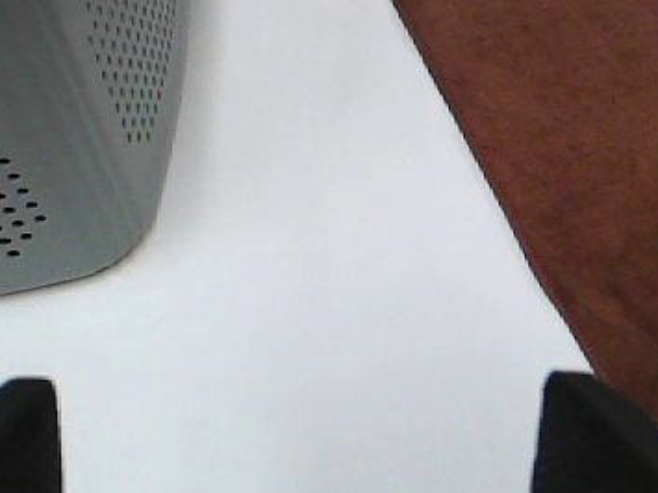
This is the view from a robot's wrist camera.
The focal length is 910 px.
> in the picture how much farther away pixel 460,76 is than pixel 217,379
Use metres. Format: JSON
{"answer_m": 0.088}
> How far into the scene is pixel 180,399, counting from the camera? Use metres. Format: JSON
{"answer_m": 0.409}
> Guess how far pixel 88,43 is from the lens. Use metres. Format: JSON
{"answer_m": 0.376}
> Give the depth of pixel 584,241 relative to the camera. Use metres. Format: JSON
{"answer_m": 0.430}
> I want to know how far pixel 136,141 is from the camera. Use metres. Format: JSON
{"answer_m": 0.437}
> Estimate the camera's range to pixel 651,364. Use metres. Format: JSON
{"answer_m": 0.391}
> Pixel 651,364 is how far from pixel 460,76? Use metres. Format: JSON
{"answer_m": 0.190}
